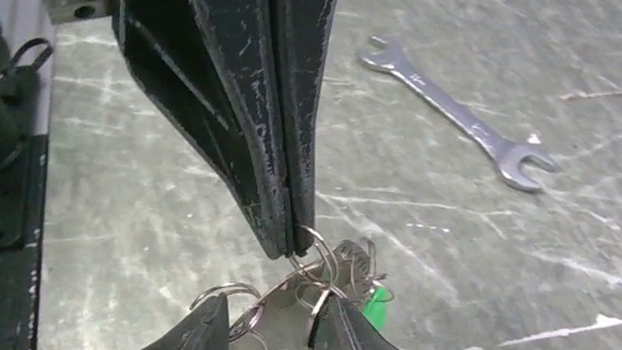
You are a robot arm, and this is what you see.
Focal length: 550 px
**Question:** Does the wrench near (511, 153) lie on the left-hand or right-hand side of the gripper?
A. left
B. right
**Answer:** B.

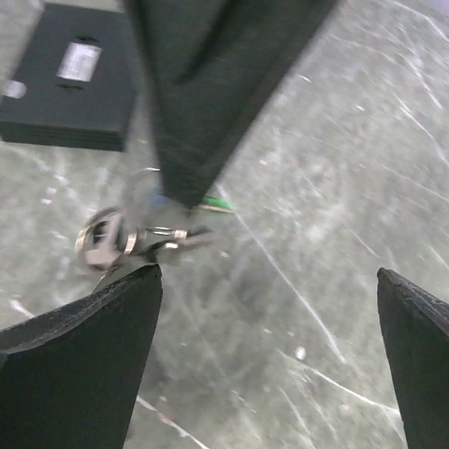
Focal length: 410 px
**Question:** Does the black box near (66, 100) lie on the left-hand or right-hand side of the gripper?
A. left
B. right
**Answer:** A.

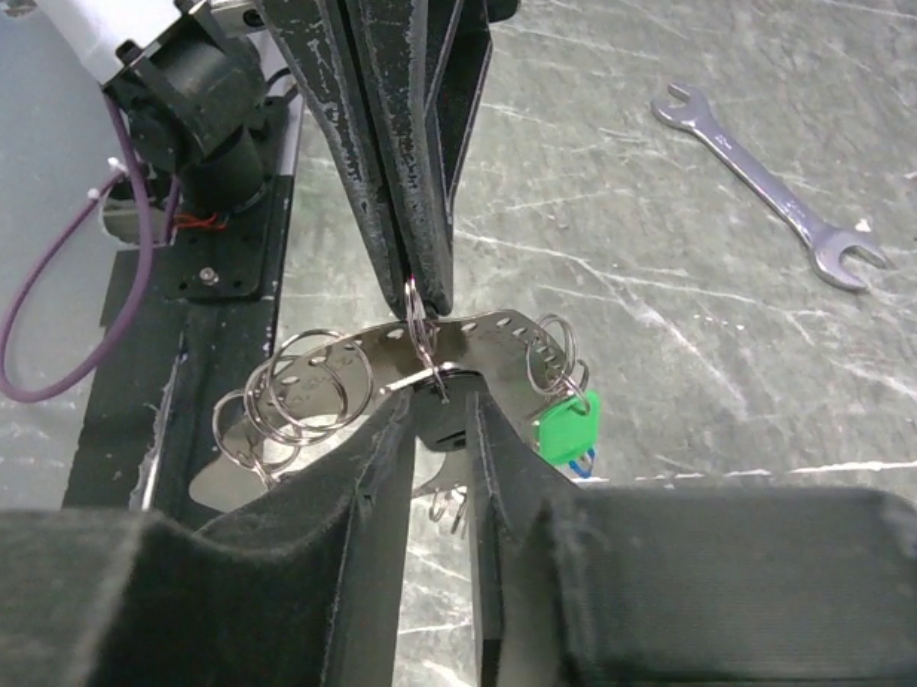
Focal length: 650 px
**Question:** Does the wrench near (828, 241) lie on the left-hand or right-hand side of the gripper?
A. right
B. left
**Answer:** A.

